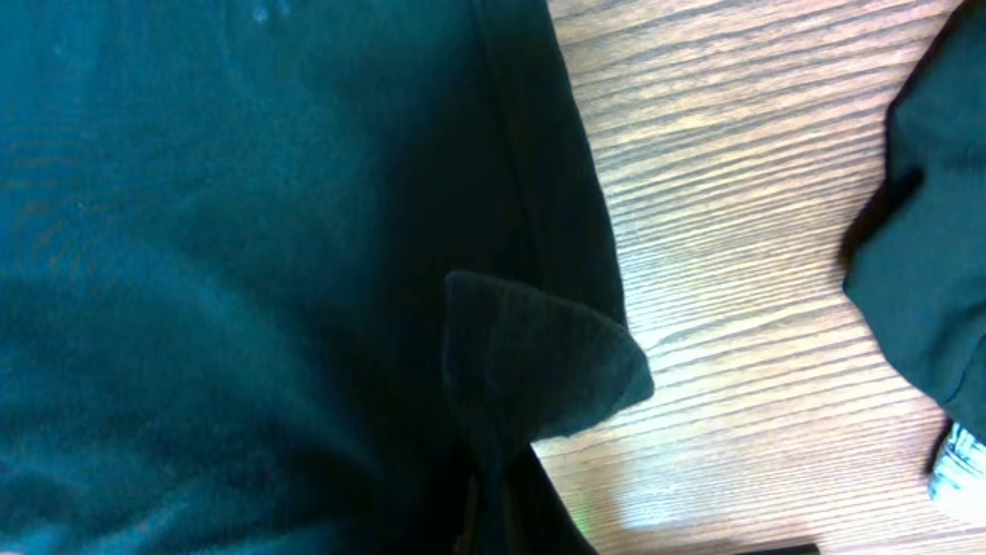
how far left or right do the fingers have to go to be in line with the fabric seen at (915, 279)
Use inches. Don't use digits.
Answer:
seven inches to the right
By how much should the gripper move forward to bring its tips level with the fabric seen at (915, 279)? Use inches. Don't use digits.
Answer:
four inches
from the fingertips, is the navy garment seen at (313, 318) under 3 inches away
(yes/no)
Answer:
no
